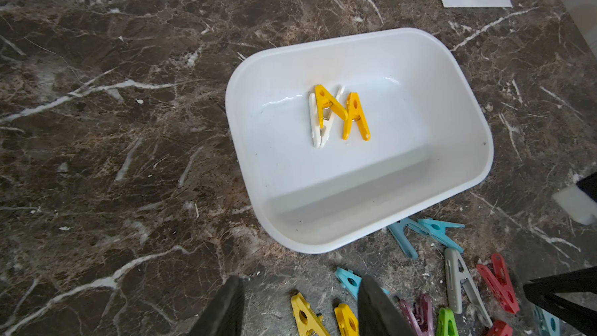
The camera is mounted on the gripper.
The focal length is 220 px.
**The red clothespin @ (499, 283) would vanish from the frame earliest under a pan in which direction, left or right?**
left

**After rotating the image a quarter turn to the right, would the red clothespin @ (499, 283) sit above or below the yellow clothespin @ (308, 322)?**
below

